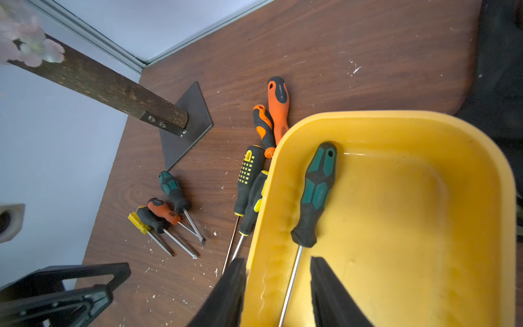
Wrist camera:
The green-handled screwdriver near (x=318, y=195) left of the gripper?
No.
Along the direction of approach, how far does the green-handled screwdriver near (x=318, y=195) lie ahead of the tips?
Around 95 mm to go.
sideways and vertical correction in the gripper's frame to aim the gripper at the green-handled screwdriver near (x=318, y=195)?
It's 44 mm to the right and 23 mm down in the gripper's frame.
